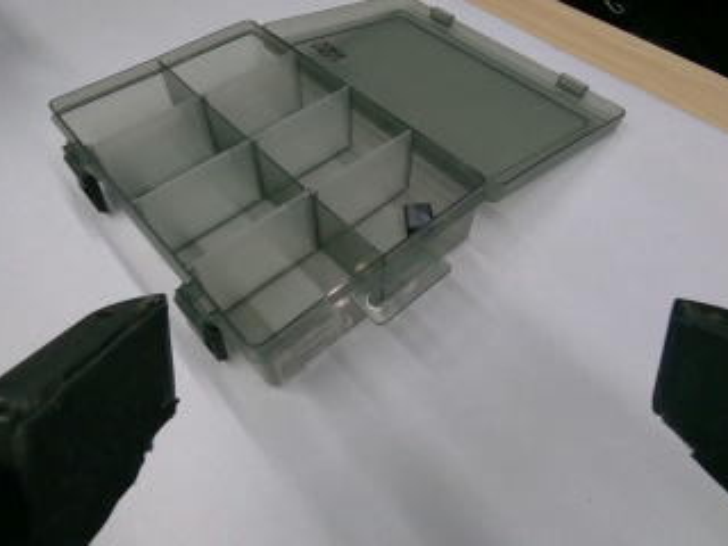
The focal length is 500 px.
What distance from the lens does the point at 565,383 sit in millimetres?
214

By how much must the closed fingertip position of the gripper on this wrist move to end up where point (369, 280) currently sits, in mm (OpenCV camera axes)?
(-6, -3, 87)

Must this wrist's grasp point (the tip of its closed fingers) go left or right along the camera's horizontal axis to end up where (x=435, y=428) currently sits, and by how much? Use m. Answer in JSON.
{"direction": "right", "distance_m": 0.021}

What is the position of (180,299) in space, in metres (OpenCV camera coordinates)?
(-0.076, 0.011, 0.205)

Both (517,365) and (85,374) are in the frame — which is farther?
(517,365)

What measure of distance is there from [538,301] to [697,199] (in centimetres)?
12.2

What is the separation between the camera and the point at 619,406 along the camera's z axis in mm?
208

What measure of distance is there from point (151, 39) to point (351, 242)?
0.277 m

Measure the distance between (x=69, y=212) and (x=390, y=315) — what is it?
0.198 metres

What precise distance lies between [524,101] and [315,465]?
0.257 metres

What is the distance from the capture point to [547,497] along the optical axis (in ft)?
0.617

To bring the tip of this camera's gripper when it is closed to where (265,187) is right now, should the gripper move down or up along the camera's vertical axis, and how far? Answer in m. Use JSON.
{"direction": "up", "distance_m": 0.052}

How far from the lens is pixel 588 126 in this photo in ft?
0.996

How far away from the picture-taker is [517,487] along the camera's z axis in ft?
0.623

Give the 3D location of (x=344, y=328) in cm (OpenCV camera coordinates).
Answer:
(-0.9, 2.5, 22.3)

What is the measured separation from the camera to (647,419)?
0.205m

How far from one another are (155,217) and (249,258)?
5.1 cm

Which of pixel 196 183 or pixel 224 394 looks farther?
pixel 196 183

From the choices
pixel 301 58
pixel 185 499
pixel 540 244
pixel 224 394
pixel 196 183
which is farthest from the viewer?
pixel 301 58

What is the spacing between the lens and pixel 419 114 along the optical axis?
1.029 ft

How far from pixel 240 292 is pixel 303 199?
5.4cm

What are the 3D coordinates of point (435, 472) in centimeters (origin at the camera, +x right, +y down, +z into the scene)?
(2.8, 7.8, 19.4)

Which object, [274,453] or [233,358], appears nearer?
[274,453]

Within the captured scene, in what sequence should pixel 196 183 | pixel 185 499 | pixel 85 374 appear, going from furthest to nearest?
pixel 196 183 → pixel 185 499 → pixel 85 374

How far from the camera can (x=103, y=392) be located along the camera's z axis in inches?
2.65

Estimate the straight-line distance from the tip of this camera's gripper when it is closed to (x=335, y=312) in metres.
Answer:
0.091

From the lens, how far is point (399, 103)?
31.9cm
